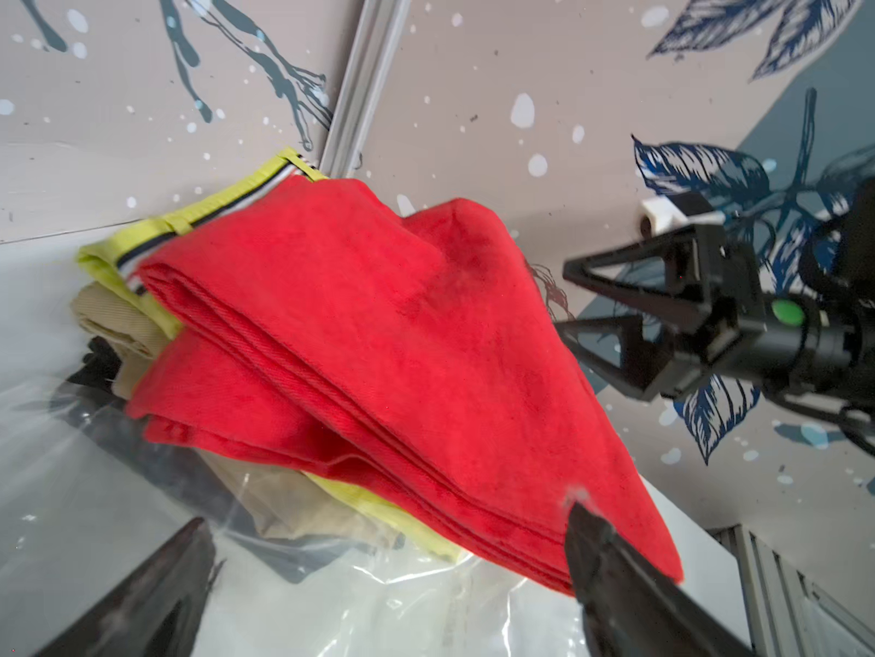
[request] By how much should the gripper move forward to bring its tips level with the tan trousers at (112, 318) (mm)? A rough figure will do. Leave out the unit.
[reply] 129
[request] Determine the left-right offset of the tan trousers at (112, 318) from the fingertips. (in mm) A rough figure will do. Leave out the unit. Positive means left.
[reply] 161
